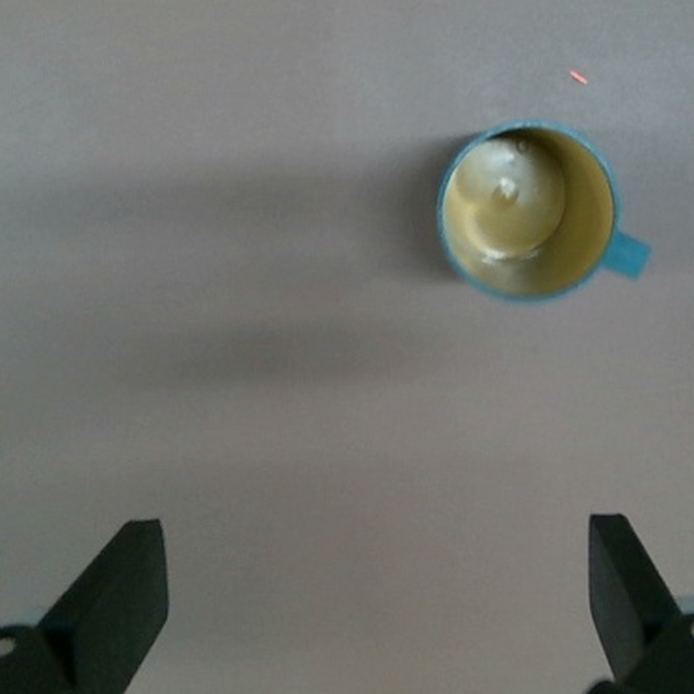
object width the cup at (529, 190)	100 millimeters.
